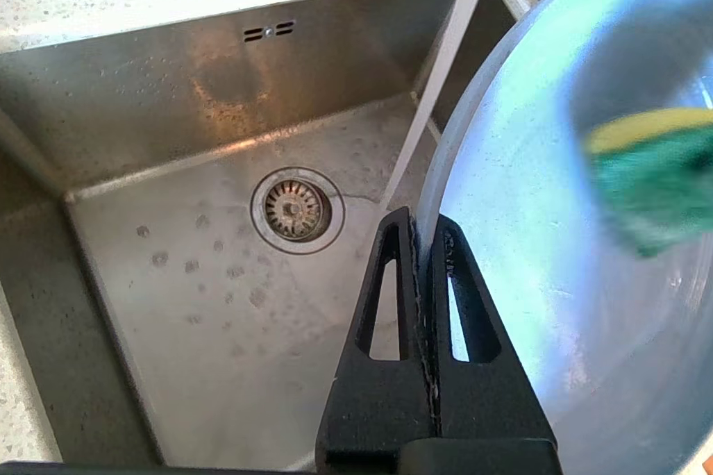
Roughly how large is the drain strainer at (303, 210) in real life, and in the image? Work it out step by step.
Physical size ≈ 11.8 cm
Endpoints: (251, 210), (344, 210)
Size in the image = 344 - 251 = 93 px
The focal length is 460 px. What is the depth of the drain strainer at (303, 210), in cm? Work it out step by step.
Distance = focal length × physical size / size in the image = 460 × 11.8 / 93 = 58.4 cm
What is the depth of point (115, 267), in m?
0.499
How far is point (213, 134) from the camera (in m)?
0.550
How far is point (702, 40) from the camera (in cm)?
17.7
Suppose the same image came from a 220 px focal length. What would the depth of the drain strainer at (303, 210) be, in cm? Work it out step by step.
Distance = focal length × physical size / size in the image = 220 × 11.8 / 93 = 27.9 cm
